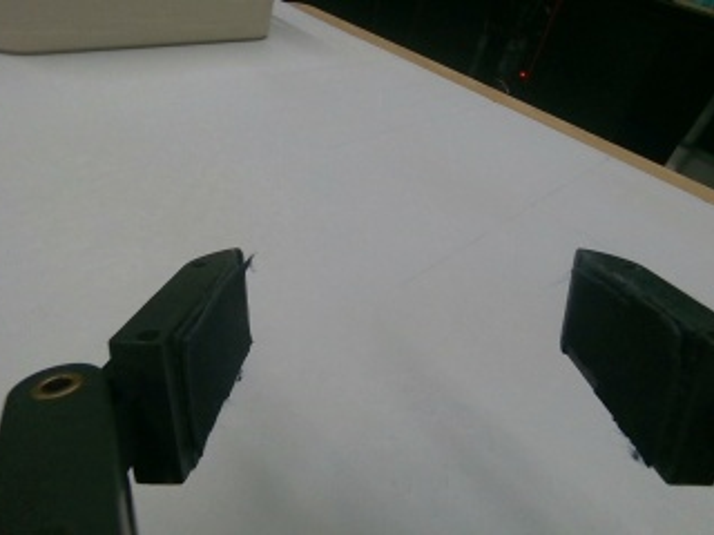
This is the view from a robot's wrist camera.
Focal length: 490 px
Of pixel (331, 139) and pixel (683, 141), which has the smaller depth? Answer in a sentence.

Of pixel (331, 139) and pixel (683, 141), the lower depth value goes to pixel (331, 139).

Of pixel (302, 239) and pixel (172, 70), which has the smaller depth? Answer in a sentence.

Of pixel (302, 239) and pixel (172, 70), the lower depth value goes to pixel (302, 239).

Of pixel (630, 310) and pixel (645, 228), which has the smaller depth? Answer in a sentence.

Of pixel (630, 310) and pixel (645, 228), the lower depth value goes to pixel (630, 310).

Please tell me the depth of pixel (30, 117) as seen from the camera. Answer in a sentence.

From where the picture was taken, pixel (30, 117) is about 28.6 cm away.

Give an estimate of the distance between pixel (683, 141) and pixel (172, 70). Answer in a sentence.

The distance separating pixel (683, 141) and pixel (172, 70) is roughly 153.0 cm.

